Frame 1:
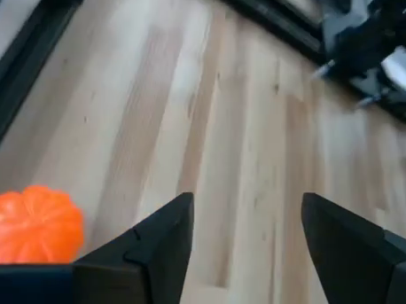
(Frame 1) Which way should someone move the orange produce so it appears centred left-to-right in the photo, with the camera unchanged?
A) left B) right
B
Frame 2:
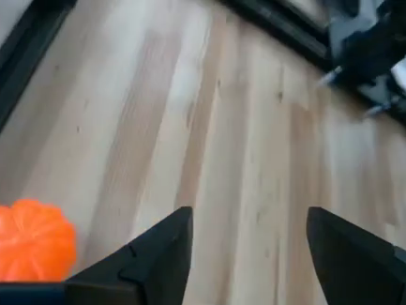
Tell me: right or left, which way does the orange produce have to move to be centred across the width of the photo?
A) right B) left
A
